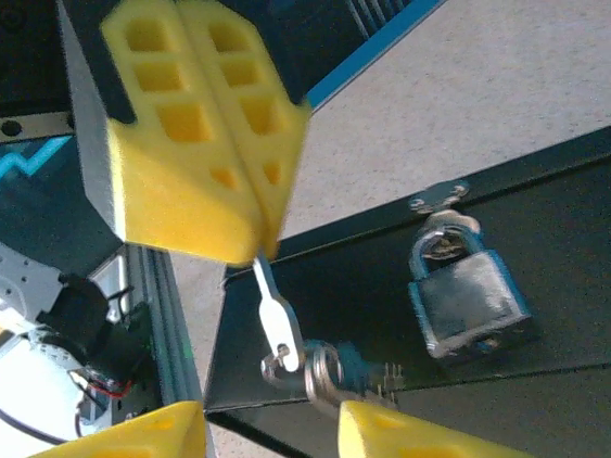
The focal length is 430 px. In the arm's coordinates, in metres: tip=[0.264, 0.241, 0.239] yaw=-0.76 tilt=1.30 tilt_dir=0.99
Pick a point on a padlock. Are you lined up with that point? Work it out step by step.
Padlock: pixel (472, 314)
Spot straight below the gripper: below the image
Gap right in the image ~ 0.045 m
Gap up in the image ~ 0.036 m
Image right, in the arm's axes = (cos(yaw), sin(yaw)) = (cos(-0.76), sin(-0.76)) = (0.725, -0.689)
Image up, in the arm's axes = (-sin(yaw), cos(yaw)) = (0.689, 0.725)
Move = gap right * image right + gap up * image up = 0.045 * (0.725, -0.689) + 0.036 * (0.689, 0.725) = (0.057, -0.005) m
New position = tip + move = (0.264, 0.241) + (0.057, -0.005) = (0.321, 0.236) m
Distance to move = sqrt(0.057**2 + (-0.005)**2) = 0.057 m
Lined up (within 0.02 m)? 0.057 >= 0.02, so no
